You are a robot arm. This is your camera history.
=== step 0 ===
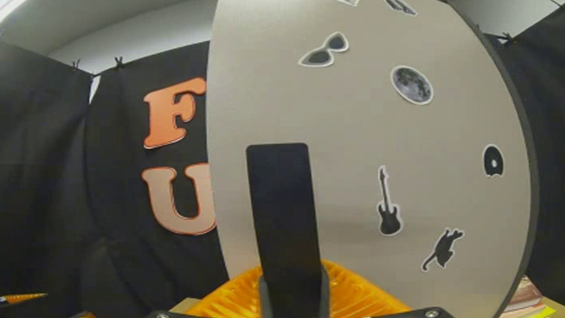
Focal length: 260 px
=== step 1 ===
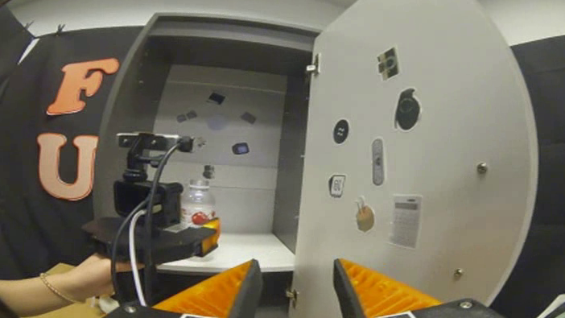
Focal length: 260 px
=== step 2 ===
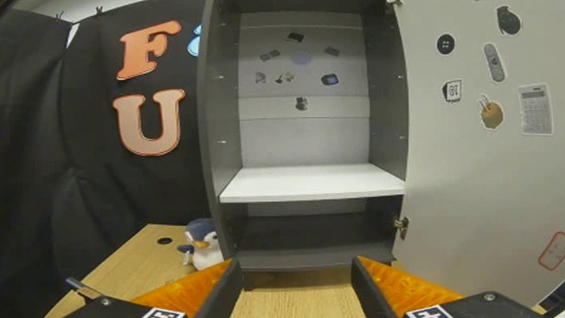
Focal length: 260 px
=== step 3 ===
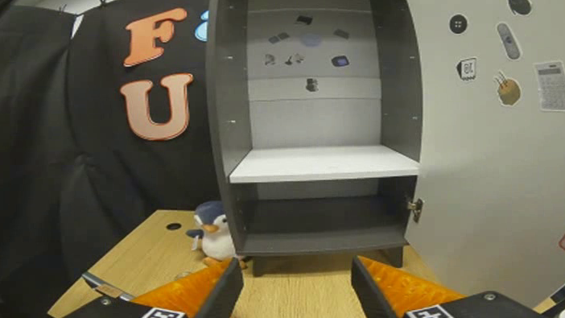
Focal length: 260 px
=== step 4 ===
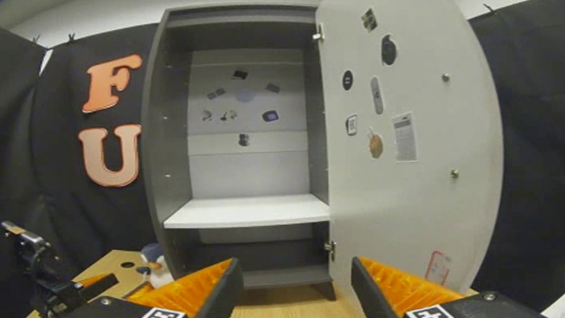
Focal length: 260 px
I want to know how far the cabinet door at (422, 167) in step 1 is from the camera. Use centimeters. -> 19.1 cm
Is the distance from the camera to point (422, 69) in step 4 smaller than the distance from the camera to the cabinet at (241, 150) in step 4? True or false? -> true
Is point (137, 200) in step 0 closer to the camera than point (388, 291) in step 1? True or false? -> false
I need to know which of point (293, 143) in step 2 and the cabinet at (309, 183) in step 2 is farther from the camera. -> point (293, 143) in step 2
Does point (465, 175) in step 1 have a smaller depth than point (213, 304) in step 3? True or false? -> false
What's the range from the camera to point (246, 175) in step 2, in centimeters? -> 73.5 cm
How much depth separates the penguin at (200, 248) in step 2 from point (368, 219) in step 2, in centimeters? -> 18.5 cm
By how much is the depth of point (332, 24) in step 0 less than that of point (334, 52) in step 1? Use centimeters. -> 18.4 cm
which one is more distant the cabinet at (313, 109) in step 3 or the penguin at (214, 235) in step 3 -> the cabinet
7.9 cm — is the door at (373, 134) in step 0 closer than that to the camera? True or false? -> false
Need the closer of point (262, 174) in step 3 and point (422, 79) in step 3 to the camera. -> point (422, 79) in step 3
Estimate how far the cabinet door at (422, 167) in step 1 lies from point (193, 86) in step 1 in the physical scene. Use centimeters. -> 82.0 cm
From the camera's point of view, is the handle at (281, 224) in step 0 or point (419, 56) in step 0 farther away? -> point (419, 56) in step 0
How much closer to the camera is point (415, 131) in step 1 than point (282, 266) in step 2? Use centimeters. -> 36.5 cm
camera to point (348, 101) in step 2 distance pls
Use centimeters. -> 80.4 cm
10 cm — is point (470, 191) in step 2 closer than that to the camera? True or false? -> false
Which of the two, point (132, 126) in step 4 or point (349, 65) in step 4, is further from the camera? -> point (132, 126) in step 4
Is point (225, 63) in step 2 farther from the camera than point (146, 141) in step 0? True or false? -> false
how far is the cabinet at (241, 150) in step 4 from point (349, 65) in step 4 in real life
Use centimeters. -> 58.8 cm
